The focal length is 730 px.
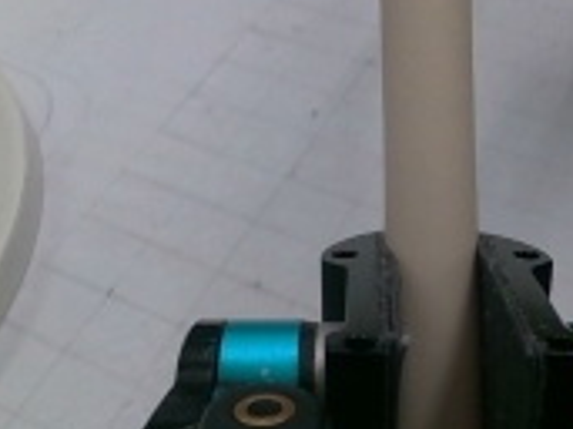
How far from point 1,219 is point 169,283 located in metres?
0.050

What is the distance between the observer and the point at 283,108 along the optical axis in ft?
0.808

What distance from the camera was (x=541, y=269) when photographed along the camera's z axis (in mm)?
95

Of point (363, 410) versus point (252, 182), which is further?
point (252, 182)

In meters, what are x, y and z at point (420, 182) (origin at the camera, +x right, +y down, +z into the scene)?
(0.018, -0.004, 0.094)

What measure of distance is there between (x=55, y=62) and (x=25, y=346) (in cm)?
11.6

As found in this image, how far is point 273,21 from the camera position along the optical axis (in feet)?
0.908

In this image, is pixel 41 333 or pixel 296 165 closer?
pixel 41 333

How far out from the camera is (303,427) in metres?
0.067

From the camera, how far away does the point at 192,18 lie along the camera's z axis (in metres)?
0.281

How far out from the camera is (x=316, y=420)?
0.068 m

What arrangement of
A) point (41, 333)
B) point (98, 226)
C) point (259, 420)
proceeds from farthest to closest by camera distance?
point (98, 226)
point (41, 333)
point (259, 420)

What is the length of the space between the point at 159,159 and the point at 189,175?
0.013 metres

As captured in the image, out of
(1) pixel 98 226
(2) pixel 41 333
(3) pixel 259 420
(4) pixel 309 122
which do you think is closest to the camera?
(3) pixel 259 420

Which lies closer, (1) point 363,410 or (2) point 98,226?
(1) point 363,410

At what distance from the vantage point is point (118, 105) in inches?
10.00

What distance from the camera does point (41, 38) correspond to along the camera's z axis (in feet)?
0.918

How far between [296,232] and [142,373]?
0.059 metres

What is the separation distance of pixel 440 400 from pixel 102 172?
0.540ft

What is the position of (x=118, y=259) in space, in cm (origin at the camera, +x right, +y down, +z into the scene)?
(-4.7, 1.3, 21.3)

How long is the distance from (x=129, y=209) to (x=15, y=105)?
0.053 meters

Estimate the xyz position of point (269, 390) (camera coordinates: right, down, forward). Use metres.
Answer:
(-0.002, 0.018, 0.074)

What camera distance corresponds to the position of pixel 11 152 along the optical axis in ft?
0.750
